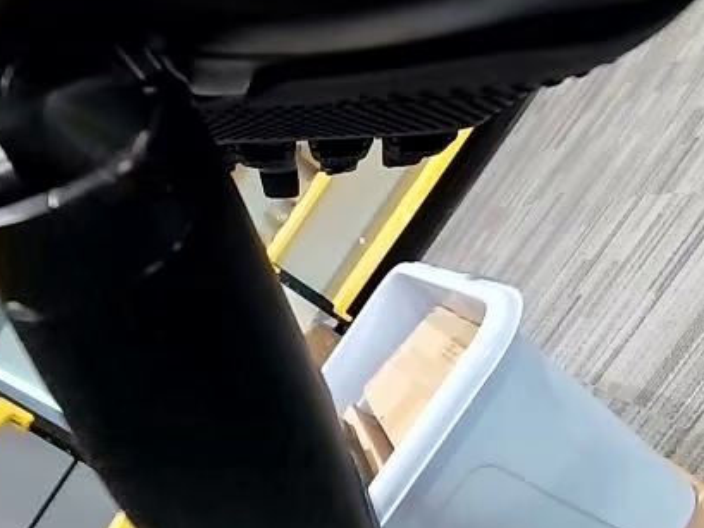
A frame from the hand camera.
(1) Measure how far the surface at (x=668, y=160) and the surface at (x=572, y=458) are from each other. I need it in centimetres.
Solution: 95 cm
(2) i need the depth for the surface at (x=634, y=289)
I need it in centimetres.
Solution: 108 cm
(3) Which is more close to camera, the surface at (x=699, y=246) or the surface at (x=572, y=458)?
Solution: the surface at (x=572, y=458)
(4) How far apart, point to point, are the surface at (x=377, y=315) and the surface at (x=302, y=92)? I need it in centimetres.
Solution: 76 cm
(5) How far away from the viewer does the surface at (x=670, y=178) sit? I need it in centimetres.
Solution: 119 cm
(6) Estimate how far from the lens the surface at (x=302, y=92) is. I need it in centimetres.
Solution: 6 cm
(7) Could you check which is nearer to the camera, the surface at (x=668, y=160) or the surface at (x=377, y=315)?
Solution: the surface at (x=377, y=315)
